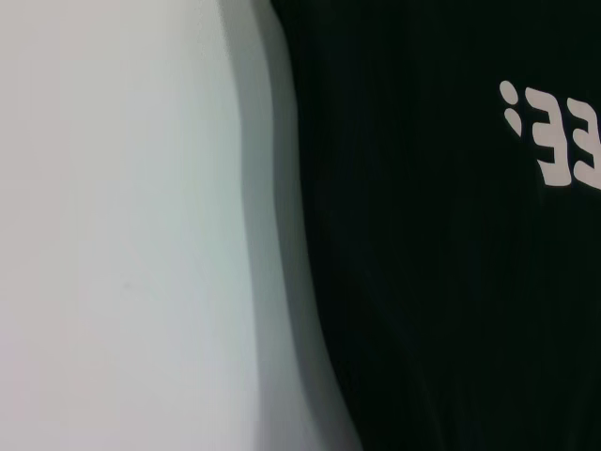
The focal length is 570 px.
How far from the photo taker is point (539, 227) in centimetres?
28.3

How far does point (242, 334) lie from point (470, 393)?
0.098 metres

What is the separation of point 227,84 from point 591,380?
0.216 m

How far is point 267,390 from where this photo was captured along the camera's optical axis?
0.614 feet

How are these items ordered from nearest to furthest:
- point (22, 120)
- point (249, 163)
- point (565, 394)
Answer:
point (22, 120) < point (249, 163) < point (565, 394)

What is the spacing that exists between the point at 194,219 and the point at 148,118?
0.037 meters

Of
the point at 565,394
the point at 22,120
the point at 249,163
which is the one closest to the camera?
the point at 22,120

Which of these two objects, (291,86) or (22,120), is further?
(291,86)

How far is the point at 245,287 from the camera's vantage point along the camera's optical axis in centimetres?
19.3

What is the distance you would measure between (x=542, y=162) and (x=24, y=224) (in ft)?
0.817

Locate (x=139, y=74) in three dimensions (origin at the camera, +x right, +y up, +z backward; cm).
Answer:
(-5.2, 5.2, -19.4)

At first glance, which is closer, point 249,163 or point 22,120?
point 22,120

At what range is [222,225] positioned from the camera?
19.5cm

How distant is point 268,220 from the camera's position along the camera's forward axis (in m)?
0.205

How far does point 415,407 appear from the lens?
0.671 feet

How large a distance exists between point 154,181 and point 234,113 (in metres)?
0.043

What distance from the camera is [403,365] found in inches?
8.11

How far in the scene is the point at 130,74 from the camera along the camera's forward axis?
19.2 centimetres

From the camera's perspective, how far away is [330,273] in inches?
8.25

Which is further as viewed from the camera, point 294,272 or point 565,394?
point 565,394

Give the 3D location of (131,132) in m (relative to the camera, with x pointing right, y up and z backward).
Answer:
(-0.053, 0.031, -0.186)

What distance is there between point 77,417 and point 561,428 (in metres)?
0.204

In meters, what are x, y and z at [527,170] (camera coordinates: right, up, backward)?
(0.117, 0.029, -0.290)
